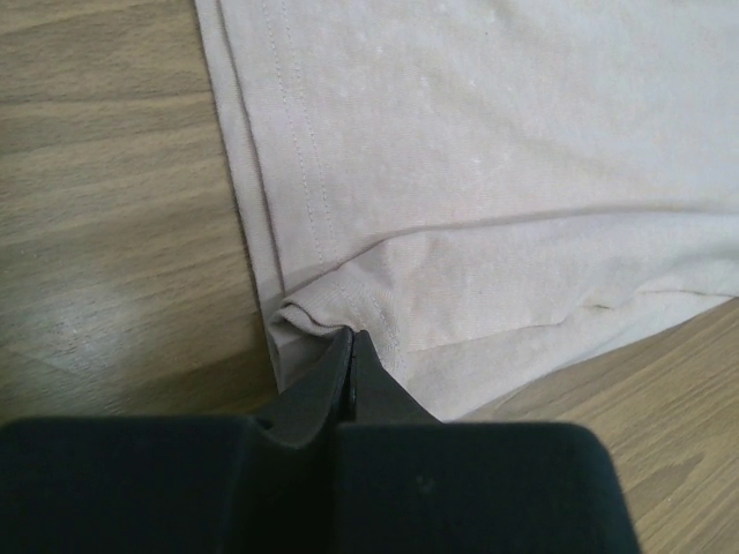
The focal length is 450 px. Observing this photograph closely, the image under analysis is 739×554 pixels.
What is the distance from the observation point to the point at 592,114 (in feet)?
0.717

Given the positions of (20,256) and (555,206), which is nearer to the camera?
(20,256)

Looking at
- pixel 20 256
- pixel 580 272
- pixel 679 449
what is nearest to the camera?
pixel 20 256

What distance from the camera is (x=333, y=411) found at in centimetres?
8.2

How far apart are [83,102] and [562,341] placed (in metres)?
0.204

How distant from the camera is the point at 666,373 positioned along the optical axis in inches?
9.46

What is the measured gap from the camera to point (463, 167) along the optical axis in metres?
0.188

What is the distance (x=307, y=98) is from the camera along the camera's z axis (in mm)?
162

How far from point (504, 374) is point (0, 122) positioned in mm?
193

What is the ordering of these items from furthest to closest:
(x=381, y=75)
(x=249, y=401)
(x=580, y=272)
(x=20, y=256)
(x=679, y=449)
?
(x=679, y=449) > (x=580, y=272) > (x=381, y=75) > (x=249, y=401) > (x=20, y=256)

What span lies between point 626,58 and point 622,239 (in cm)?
9.7

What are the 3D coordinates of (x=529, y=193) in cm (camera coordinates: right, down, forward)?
(7.0, -4.0, 20.2)

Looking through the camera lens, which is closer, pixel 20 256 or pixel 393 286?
pixel 20 256

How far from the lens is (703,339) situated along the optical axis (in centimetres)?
25.3

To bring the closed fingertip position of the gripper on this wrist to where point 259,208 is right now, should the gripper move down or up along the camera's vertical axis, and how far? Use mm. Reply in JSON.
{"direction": "up", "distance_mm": 44}

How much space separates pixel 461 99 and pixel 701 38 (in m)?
0.175

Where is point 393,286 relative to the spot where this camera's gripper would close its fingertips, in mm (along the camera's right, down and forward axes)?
(14, -17, 19)

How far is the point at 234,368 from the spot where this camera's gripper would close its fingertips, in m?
0.041

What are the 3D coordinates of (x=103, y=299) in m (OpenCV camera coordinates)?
(-0.082, 0.005, 0.136)

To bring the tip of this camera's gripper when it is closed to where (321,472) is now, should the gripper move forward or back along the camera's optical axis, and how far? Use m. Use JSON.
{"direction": "back", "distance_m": 0.103}

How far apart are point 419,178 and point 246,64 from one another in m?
0.075

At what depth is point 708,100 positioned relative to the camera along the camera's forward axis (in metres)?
0.256

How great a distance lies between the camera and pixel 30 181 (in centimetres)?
12.9

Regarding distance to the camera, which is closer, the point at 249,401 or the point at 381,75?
the point at 249,401

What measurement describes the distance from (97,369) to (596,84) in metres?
0.245

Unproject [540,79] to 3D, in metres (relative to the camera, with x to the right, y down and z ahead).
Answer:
(0.077, -0.093, 0.206)

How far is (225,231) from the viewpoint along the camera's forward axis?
151mm
